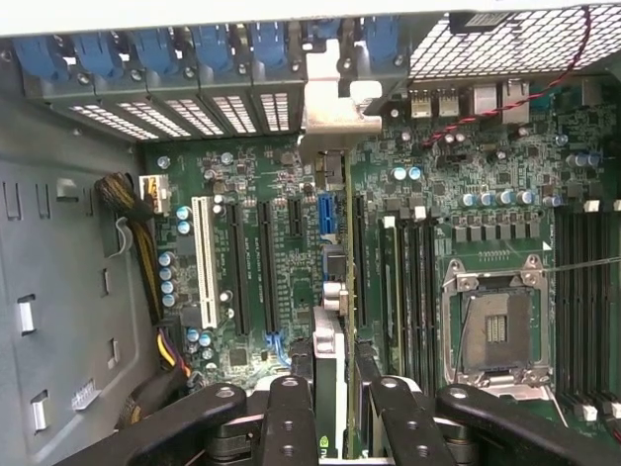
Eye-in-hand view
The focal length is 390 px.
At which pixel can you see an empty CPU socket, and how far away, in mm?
(491,331), 273mm
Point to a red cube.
I don't see the red cube anywhere in the frame.
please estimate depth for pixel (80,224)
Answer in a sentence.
As far as I can tell, pixel (80,224) is 184mm from the camera.
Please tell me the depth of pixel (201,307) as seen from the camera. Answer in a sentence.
Pixel (201,307) appears at a camera distance of 250mm.
